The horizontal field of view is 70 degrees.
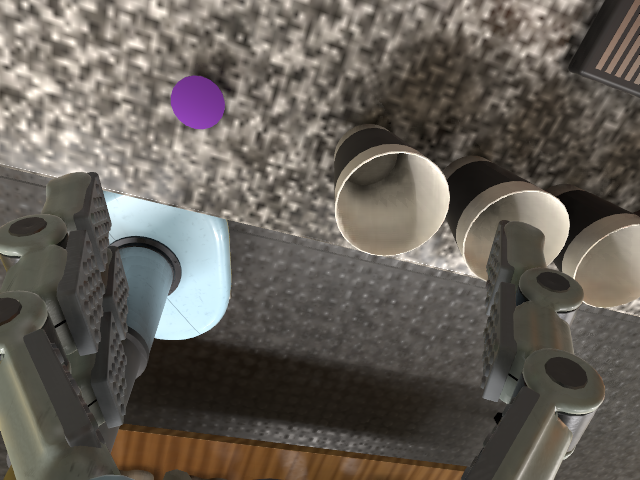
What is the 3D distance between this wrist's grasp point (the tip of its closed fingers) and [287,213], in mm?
257

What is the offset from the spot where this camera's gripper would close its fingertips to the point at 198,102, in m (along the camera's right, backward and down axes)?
(-0.080, -0.173, -0.096)

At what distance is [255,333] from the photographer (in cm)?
163.9

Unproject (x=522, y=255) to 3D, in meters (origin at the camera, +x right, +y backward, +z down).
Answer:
(0.055, -0.124, 0.004)

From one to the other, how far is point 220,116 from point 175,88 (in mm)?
34

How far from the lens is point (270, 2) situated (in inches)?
12.47

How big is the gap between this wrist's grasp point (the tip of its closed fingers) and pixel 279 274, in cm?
138.5

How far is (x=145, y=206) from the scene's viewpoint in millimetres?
1074

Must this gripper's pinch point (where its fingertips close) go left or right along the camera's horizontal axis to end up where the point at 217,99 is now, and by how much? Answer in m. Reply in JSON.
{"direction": "left", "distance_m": 0.067}

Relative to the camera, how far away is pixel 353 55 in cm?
33.9

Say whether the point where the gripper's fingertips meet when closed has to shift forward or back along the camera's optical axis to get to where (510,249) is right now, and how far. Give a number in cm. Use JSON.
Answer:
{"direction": "back", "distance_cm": 1.9}

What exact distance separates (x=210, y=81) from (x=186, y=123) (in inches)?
1.37

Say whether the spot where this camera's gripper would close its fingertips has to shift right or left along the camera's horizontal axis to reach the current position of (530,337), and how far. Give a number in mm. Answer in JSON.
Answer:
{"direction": "right", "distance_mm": 51}

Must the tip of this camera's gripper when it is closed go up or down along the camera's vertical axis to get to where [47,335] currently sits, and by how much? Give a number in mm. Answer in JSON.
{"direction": "down", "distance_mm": 18}

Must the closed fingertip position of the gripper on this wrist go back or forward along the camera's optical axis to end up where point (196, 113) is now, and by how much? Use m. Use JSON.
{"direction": "forward", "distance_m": 0.177}

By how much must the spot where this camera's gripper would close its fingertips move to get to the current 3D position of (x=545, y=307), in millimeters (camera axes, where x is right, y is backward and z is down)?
(59, 36, 16)

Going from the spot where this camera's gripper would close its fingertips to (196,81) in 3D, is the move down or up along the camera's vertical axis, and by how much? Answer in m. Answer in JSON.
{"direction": "up", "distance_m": 0.108}

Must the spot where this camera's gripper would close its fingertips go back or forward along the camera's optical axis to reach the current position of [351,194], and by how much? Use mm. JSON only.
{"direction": "forward", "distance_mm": 226}

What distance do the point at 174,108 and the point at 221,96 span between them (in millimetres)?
34

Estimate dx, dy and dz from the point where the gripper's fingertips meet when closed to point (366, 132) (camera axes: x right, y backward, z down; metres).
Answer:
(0.039, -0.192, -0.079)
